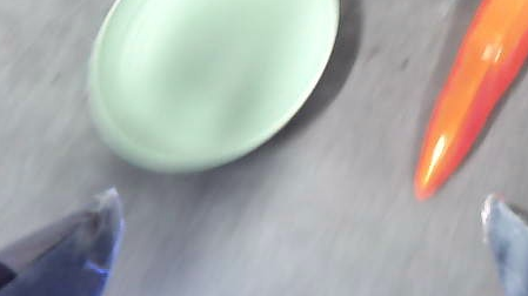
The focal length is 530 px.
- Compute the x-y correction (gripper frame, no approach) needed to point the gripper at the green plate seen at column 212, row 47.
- Left: 2.9 inches; down: 1.4 inches
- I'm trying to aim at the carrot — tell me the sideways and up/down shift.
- Right: 4.7 inches; up: 0.3 inches
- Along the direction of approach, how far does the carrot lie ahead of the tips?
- 7.6 inches
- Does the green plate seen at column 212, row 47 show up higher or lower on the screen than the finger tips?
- Higher
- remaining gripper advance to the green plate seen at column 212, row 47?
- 11.5 inches
